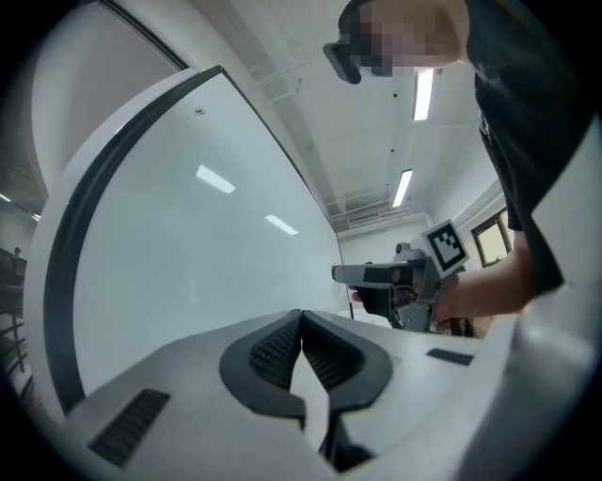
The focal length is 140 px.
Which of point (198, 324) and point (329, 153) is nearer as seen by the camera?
point (198, 324)

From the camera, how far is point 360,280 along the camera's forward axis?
0.601ft

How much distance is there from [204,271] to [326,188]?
352.1 cm

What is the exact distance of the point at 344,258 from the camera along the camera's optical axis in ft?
14.409

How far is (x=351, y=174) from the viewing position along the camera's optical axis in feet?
9.485

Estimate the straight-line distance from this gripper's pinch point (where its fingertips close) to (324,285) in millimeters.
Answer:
438

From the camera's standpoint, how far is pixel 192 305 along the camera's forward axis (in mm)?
103

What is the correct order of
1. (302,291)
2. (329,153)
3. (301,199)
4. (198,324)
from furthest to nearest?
(329,153)
(301,199)
(302,291)
(198,324)

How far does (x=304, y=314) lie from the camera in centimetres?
10.0

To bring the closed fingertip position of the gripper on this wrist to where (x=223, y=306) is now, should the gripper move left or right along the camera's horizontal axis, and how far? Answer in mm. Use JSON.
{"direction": "left", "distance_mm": 91}

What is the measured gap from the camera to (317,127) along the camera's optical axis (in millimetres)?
1879

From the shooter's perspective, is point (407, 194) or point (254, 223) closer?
point (254, 223)

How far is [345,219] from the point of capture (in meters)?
4.410

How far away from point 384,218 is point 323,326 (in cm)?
456.1

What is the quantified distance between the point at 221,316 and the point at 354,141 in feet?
9.533

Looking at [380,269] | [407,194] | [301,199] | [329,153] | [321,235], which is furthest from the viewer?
[407,194]

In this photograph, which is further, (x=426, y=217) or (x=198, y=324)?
(x=426, y=217)

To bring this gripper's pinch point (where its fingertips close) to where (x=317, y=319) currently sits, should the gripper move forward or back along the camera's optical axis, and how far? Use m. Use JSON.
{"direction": "back", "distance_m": 0.020}

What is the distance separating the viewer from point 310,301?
35.9 centimetres

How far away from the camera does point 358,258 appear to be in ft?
13.883

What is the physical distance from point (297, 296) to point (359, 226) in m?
4.286

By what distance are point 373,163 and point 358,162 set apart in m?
0.372

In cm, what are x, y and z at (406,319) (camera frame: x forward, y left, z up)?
(15.5, -14.8, -11.1)

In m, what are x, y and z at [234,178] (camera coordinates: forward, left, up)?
(0.193, 0.100, 0.095)

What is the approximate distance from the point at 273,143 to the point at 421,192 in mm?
4810

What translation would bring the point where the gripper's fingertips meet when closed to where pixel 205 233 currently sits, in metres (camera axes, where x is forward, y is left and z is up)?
(0.025, 0.109, 0.061)

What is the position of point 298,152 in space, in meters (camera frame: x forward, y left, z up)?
(2.343, 0.037, 1.611)
